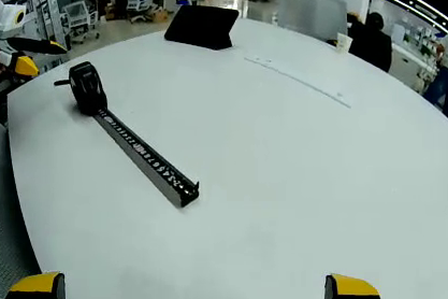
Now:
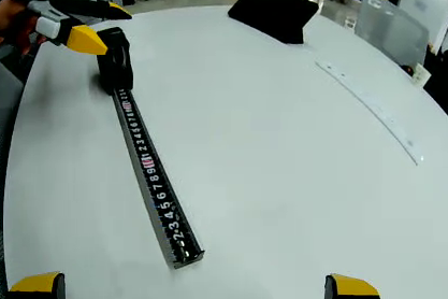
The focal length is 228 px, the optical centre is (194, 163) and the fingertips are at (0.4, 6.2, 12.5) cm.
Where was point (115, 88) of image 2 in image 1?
[94, 110]
